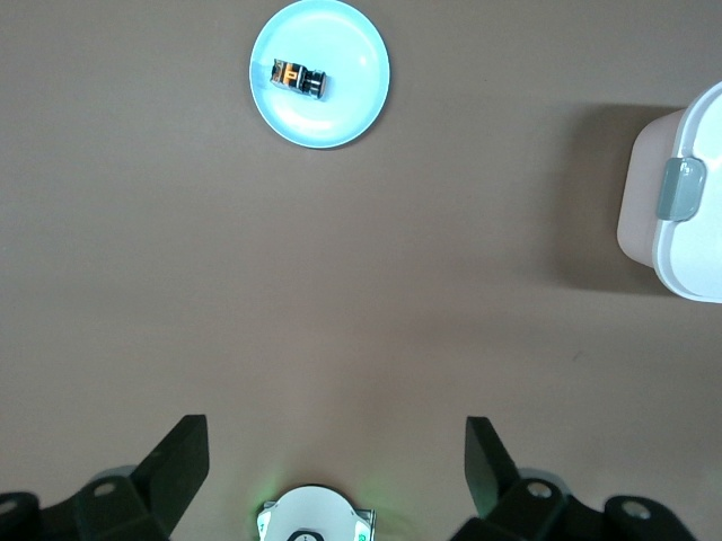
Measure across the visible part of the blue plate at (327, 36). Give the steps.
Real size ≈ 18.5 cm
Edge pixels: (249, 74), (389, 74)
Apparent size = 389 − 249 = 140 px
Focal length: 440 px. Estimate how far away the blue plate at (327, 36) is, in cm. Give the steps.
Depth = focal length × real size / apparent size = 440 × 18.5 / 140 = 58.1 cm
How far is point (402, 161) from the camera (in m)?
0.608
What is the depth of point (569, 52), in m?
0.571
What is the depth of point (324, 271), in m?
0.645
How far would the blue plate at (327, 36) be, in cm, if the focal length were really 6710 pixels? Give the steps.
Depth = focal length × real size / apparent size = 6710 × 18.5 / 140 = 886.7 cm
